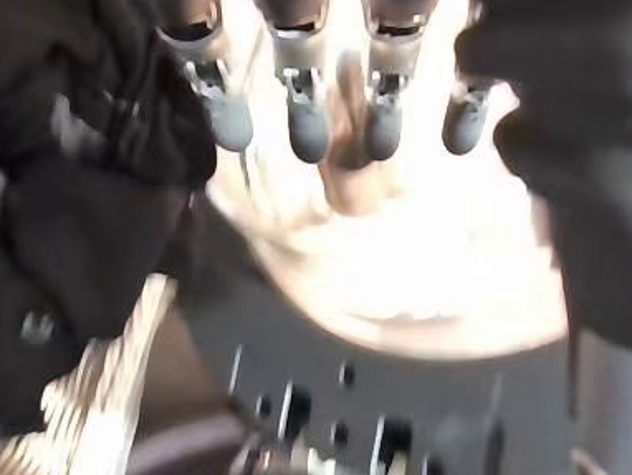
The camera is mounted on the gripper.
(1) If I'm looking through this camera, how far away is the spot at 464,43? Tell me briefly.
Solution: It's roughly 6.6 centimetres from the lens.
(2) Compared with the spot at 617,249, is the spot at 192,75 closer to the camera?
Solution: No
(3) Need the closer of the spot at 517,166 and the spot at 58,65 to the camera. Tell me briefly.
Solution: Closer: the spot at 517,166
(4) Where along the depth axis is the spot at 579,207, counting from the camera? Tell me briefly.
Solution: I'd estimate 6.3 centimetres.
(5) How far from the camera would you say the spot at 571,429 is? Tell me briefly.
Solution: Roughly 20.4 centimetres.
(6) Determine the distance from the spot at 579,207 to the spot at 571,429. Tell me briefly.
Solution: Just about 17.9 centimetres.
